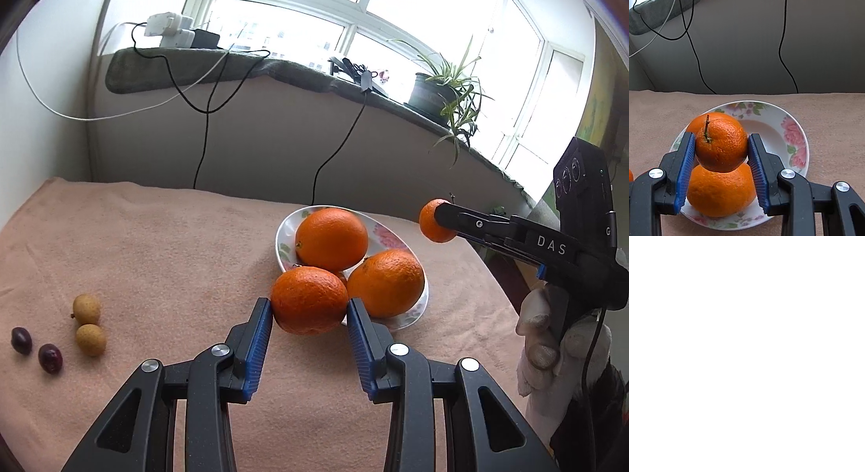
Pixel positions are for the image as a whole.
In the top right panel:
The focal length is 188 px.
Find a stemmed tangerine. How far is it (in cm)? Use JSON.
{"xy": [720, 149], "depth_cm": 10.9}
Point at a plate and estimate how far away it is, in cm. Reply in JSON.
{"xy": [791, 130], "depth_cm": 21.5}
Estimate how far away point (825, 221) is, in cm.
5.9
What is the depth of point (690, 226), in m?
0.180
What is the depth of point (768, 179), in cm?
7.6
